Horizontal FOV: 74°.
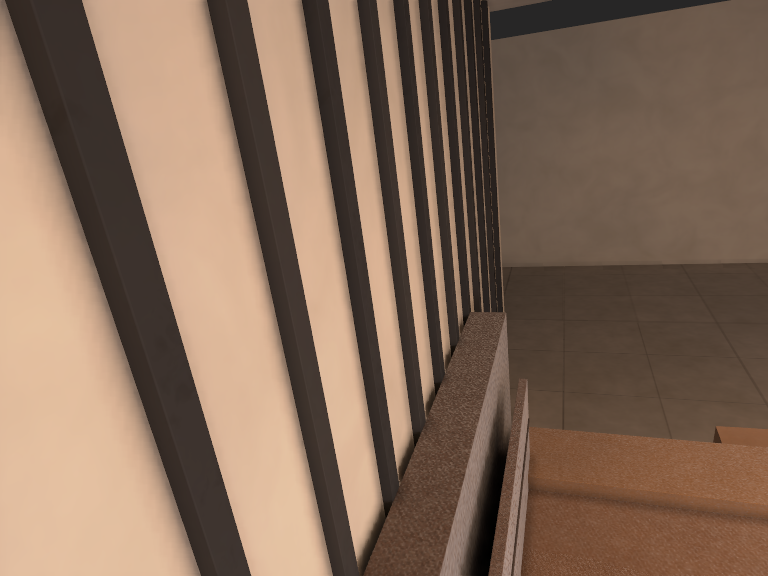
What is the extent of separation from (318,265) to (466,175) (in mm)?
1437

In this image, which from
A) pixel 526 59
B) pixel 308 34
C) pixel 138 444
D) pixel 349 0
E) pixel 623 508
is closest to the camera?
pixel 138 444

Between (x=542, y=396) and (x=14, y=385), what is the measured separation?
11.889 feet

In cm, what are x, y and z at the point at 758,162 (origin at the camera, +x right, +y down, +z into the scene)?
(379.0, -127.0, 511.7)

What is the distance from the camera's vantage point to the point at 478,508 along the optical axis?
1.426 metres

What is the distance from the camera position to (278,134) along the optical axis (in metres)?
0.776

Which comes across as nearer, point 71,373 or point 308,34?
point 71,373

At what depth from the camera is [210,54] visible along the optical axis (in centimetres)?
62.8

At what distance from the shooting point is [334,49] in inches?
35.26

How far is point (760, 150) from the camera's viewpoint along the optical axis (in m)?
5.075

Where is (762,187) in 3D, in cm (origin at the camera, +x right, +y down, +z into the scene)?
(388.1, -103.0, 518.5)

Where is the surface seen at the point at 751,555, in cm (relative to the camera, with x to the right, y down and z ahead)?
(110.3, 80.3, 151.7)

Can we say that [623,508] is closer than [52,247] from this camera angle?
No

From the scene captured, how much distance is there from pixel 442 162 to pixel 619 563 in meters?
1.371

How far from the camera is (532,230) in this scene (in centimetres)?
607.9

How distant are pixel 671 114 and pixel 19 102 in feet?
19.746

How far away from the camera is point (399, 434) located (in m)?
1.333

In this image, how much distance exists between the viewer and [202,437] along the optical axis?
1.863 ft

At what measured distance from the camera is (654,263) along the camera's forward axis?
5781mm

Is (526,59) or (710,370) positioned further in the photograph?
(526,59)

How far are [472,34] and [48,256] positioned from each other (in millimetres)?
2205

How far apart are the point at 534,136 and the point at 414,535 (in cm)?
536.9

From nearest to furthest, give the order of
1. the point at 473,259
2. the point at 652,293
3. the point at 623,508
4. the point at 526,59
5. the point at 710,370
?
the point at 623,508
the point at 473,259
the point at 710,370
the point at 652,293
the point at 526,59
